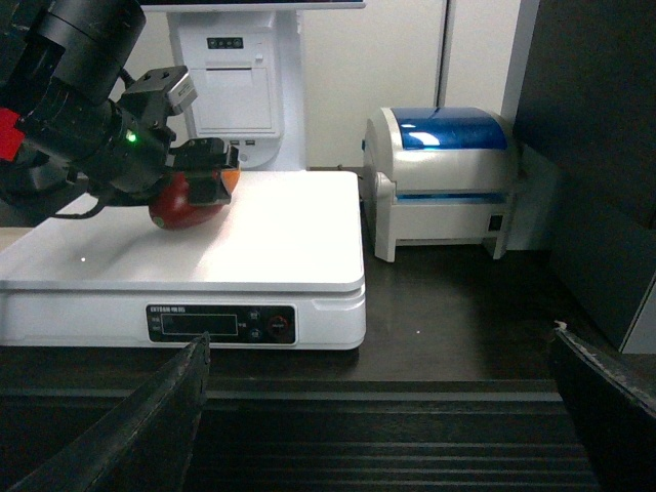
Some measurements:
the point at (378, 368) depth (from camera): 15.1 inches
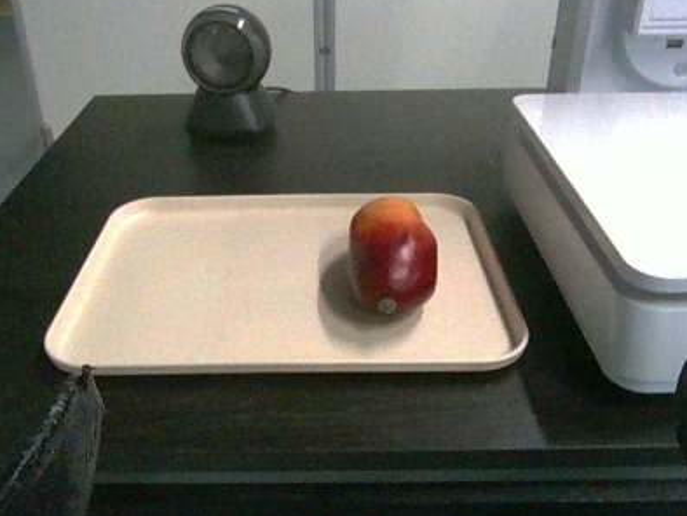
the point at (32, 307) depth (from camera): 19.0 inches
